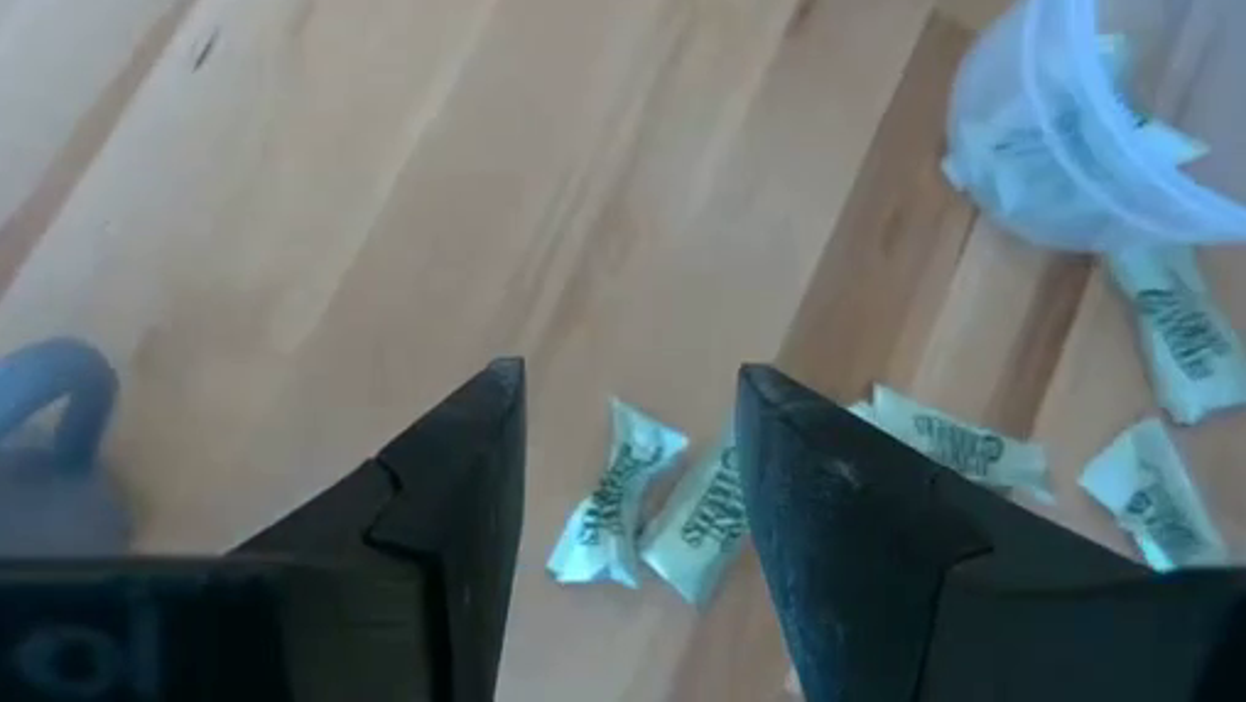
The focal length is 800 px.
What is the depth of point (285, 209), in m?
0.251
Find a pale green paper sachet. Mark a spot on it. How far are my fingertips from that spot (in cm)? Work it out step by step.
Where the fingertips would meet: at (643, 407), depth ≈ 11.0 cm
Pale green paper sachet: at (594, 551), depth ≈ 23.3 cm
Forward = object depth - fingertip depth = 23.3 - 11.0 = 12.3 cm
Right of the fingertips ≈ -0.3 cm
Down from the fingertips ≈ 6.4 cm
Distance = √(forward² + right² + down²) = √(12.3² + (-0.3)² + 6.4²) = 13.9 cm
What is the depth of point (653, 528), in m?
0.243
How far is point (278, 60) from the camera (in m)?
0.260
